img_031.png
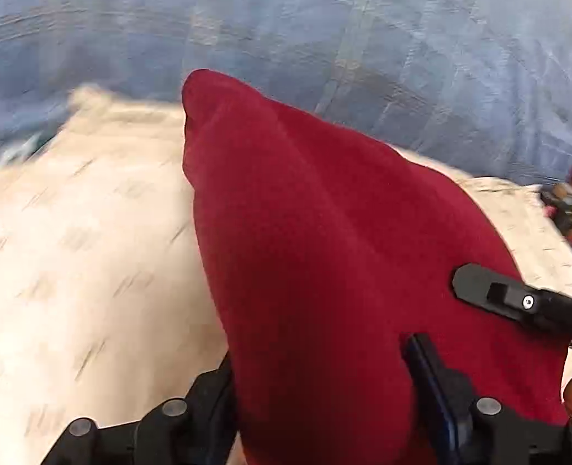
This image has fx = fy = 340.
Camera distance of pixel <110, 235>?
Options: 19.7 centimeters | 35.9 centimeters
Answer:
19.7 centimeters
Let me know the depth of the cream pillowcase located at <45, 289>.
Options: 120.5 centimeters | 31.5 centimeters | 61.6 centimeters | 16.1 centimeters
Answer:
16.1 centimeters
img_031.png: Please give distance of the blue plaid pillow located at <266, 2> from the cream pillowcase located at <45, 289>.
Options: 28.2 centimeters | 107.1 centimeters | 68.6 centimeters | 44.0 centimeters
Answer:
28.2 centimeters
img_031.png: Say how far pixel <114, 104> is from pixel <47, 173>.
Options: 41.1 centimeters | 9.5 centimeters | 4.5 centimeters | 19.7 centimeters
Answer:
9.5 centimeters
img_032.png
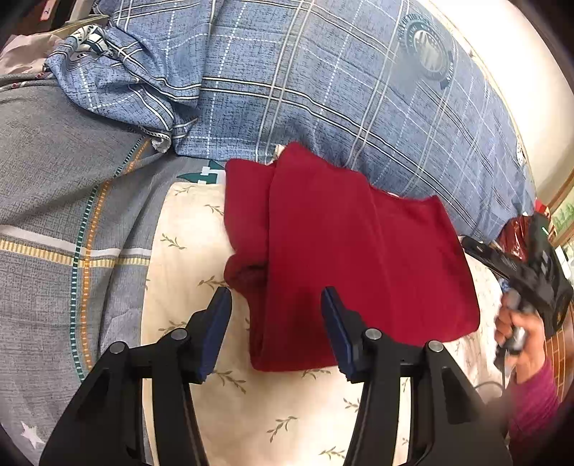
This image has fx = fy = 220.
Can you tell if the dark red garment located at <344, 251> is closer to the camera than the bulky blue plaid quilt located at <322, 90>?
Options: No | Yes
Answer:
Yes
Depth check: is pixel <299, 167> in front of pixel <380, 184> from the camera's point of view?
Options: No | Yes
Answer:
Yes
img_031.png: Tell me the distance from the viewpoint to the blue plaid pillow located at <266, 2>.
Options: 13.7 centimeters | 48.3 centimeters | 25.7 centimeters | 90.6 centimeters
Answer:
25.7 centimeters
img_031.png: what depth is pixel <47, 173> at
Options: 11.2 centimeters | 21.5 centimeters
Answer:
21.5 centimeters
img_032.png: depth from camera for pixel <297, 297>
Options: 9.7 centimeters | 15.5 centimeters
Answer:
15.5 centimeters
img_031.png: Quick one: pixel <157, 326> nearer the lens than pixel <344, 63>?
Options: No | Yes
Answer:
Yes
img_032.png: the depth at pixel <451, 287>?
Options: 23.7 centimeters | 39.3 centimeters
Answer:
23.7 centimeters
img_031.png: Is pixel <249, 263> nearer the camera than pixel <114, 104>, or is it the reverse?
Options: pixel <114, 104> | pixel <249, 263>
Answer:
pixel <249, 263>
